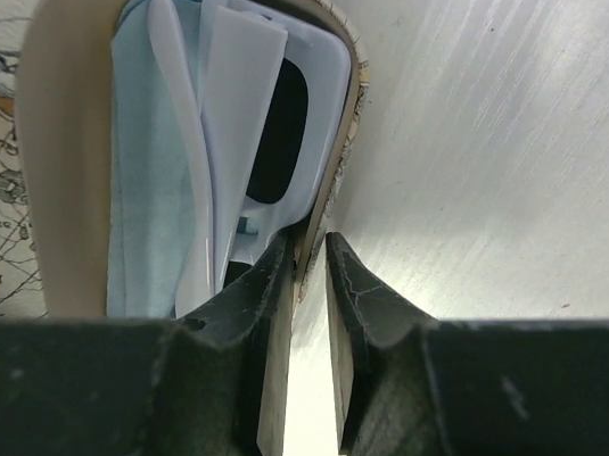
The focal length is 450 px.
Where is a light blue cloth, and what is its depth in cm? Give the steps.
Position in the image: (151, 200)
Opposite edges: (112, 152), (185, 153)
Size in pixels = √((185 − 112)² + (153 − 152)²) = 73 px
Actual size ≈ 1.8 cm
Depth = focal length × actual size / size in pixels = 450 × 1.8 / 73 = 11.1 cm
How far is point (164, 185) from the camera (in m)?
0.121
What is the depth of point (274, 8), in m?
0.105
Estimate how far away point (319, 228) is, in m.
0.136
